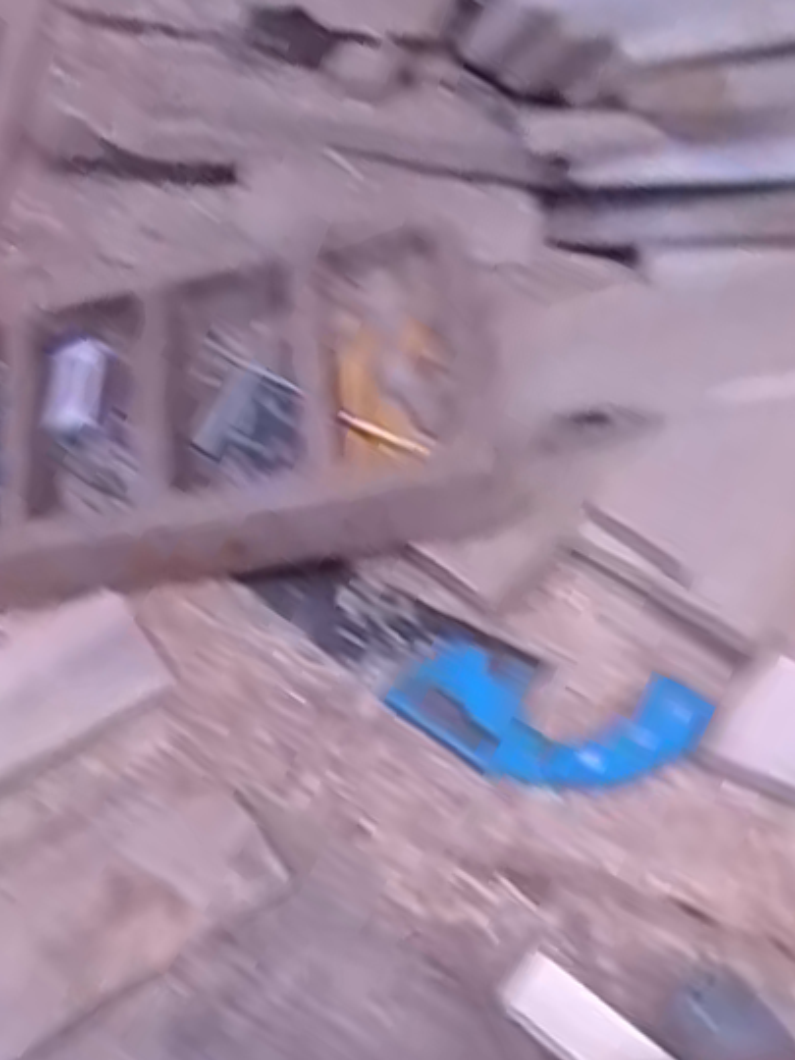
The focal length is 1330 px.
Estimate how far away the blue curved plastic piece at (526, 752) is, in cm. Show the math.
Edges: (383, 696), (696, 748)
True size ~ 18.1 cm
Size in the image = sqrt((696 - 383)**2 + (748 - 696)**2) = 317 px
Distance = focal length * true size / size in the image = 1330 * 18.1 / 317 = 75.9 cm
